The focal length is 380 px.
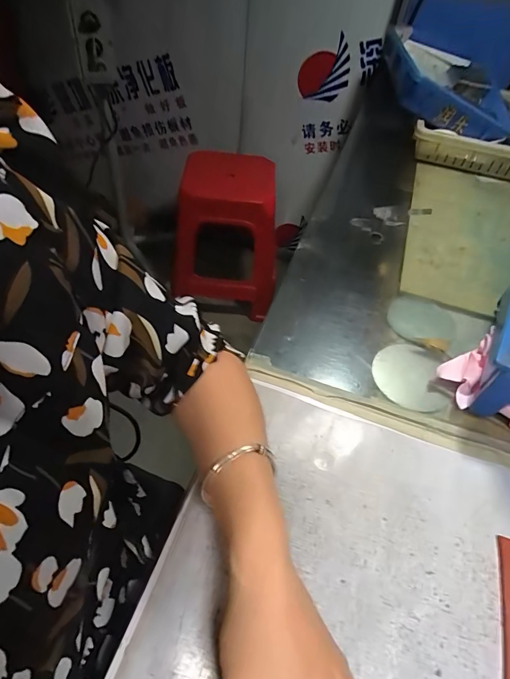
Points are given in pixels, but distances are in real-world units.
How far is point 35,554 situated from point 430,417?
14.97 inches

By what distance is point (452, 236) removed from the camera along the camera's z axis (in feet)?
2.17

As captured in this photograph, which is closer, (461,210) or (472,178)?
(461,210)

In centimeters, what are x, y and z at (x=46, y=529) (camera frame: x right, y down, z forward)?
(-9.5, 8.7, 17.6)

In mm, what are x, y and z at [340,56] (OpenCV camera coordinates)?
(318, -1052, 1426)

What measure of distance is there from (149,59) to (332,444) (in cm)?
171.5

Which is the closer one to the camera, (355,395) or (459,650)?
(459,650)

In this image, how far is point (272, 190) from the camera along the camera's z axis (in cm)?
133.1

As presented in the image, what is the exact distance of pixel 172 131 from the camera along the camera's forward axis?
65.40 inches

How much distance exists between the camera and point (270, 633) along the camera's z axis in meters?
0.20

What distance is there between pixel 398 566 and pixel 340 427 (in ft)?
0.42

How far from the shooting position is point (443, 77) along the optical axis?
1.02 metres

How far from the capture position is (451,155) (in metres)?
0.82

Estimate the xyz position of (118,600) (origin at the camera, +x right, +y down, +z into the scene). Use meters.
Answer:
(-0.127, 0.242, 0.356)

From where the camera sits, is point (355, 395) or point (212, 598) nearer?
point (212, 598)

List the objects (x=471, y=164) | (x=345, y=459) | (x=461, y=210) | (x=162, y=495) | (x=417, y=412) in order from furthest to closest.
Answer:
(x=471, y=164), (x=461, y=210), (x=162, y=495), (x=417, y=412), (x=345, y=459)

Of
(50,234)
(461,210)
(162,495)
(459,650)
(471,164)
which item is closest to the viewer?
(50,234)

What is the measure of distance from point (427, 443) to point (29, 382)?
0.37m

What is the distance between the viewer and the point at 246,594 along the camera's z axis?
213 mm

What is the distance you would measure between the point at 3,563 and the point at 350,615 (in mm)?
255

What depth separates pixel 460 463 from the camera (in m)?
0.39

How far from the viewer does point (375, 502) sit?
35.1cm

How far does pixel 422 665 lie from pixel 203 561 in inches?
6.90
